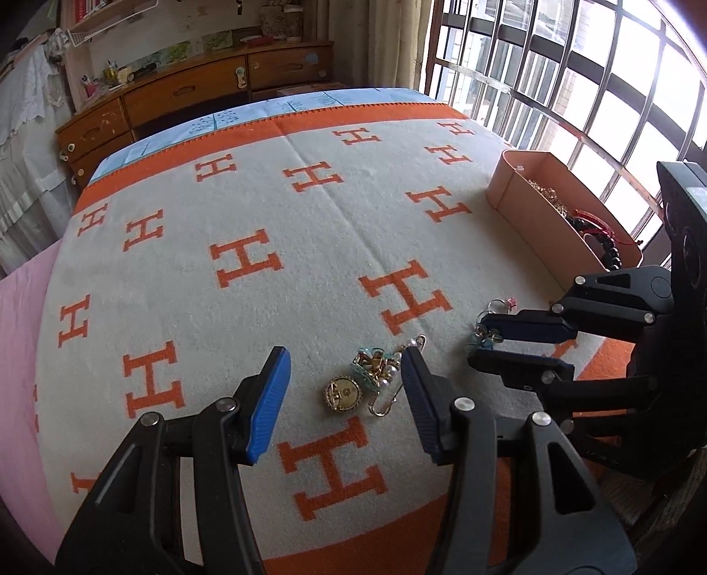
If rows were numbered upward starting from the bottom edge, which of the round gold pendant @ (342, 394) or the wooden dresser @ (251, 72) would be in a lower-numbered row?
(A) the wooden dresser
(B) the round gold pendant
B
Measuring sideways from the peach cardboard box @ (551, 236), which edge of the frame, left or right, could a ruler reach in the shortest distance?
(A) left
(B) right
B
